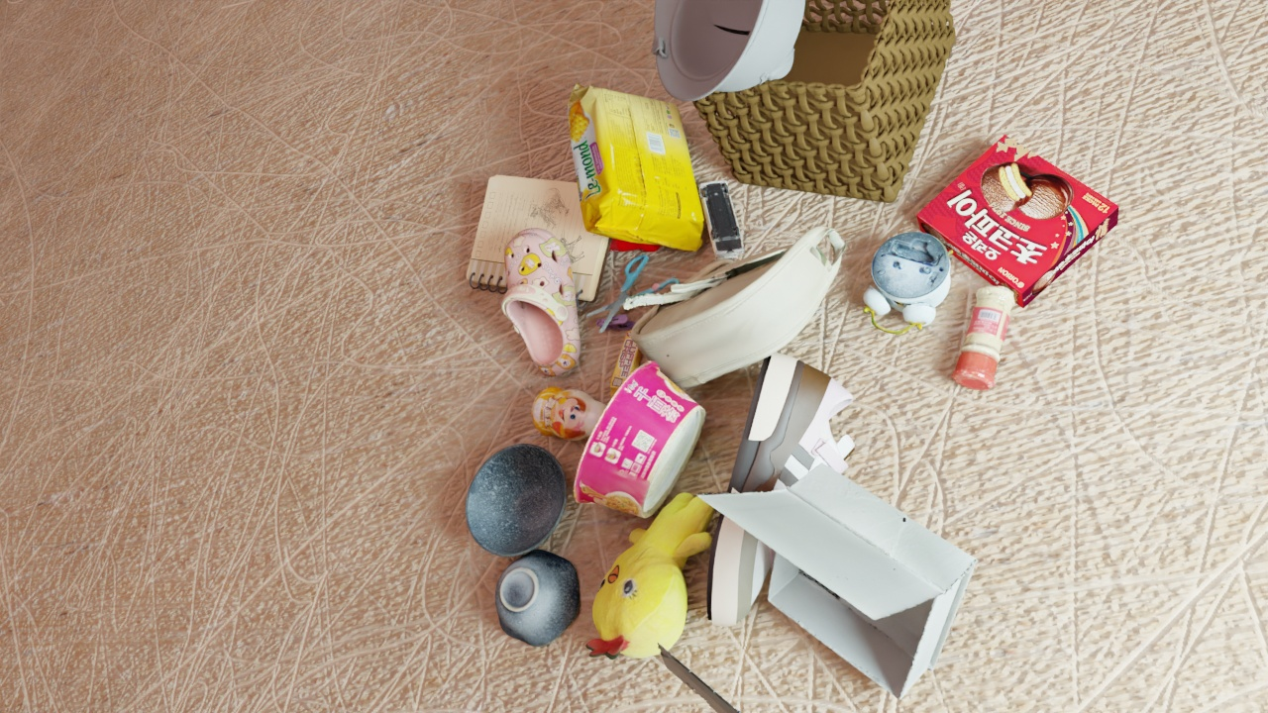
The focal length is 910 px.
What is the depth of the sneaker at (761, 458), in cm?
95.4
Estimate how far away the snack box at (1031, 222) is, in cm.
99.4
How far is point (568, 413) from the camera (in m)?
1.079
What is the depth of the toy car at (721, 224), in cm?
115.3
